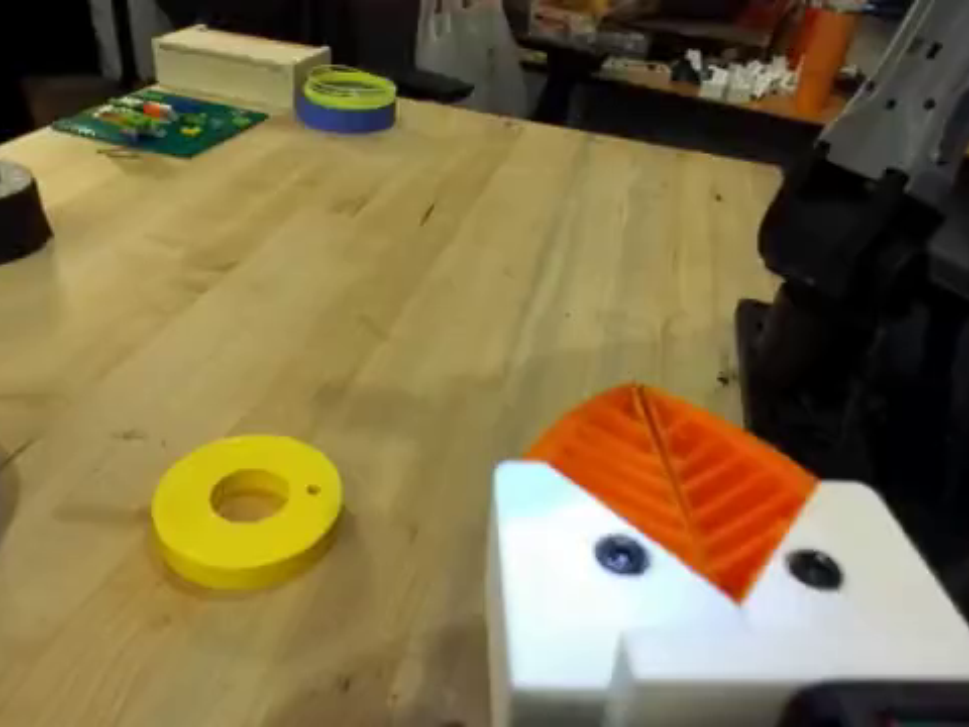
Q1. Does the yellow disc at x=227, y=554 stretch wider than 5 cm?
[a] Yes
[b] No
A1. [a] Yes

